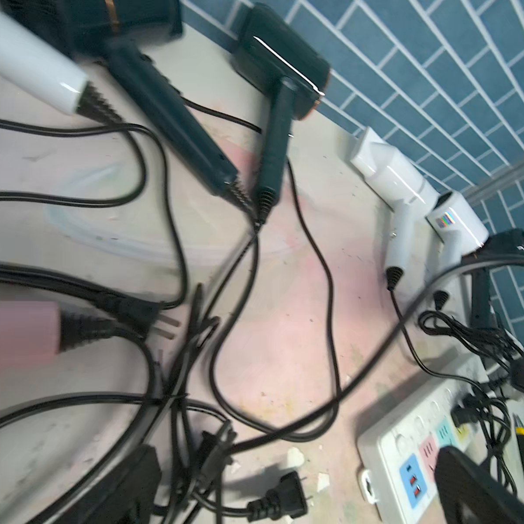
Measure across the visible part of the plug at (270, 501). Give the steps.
Real size ~ 4.3 cm
Edges: (247, 508), (303, 492)
Size in pixels = sqrt((303 - 247)**2 + (508 - 492)**2) = 58 px
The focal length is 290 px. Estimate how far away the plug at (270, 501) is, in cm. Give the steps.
Depth = focal length * real size / size in pixels = 290 * 4.3 / 58 = 21.5 cm
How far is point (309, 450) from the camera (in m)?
0.256
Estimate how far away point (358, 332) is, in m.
0.349
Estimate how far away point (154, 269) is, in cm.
22.4
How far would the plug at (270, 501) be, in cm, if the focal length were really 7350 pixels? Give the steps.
Depth = focal length * real size / size in pixels = 7350 * 4.3 / 58 = 544.9 cm
